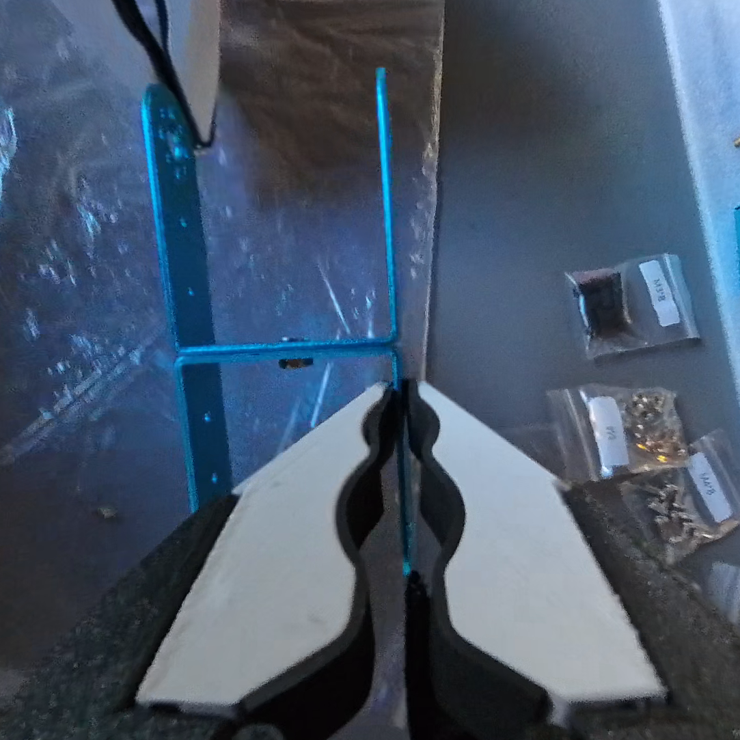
camera-to-spot at (x=481, y=16) distance: 26.9 cm
the spot at (x=237, y=24) distance from lens: 24.7 cm
the spot at (x=460, y=737) camera range: 18.0 cm
camera range to the spot at (x=298, y=276): 22.4 cm
the spot at (x=29, y=458) depth from viewpoint: 19.1 cm
nearer the camera, the spot at (x=717, y=75) or the spot at (x=136, y=529): the spot at (x=136, y=529)
